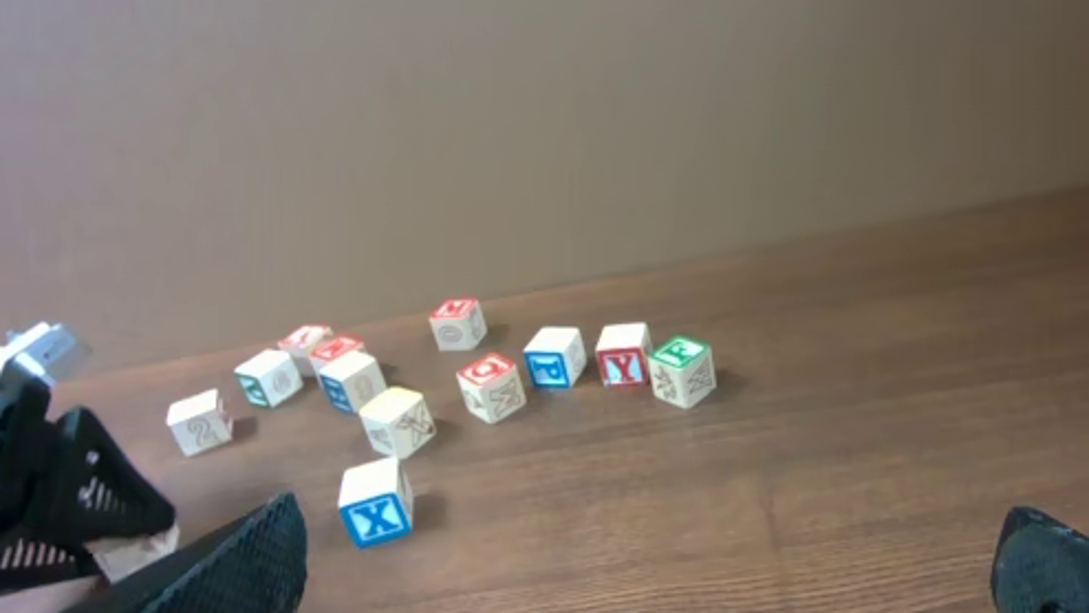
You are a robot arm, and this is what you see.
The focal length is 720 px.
Horizontal move in the image needed to bring the blue-print cube at x=375, y=492 to the red-faced cube at x=624, y=342: right.
The vertical direction in the picture that takes the blue-print cube at x=375, y=492 to the white cube at x=492, y=389 is up.
The vertical direction in the picture that takes the blue-print cube at x=375, y=492 to the red-faced cube at x=624, y=342 is up.
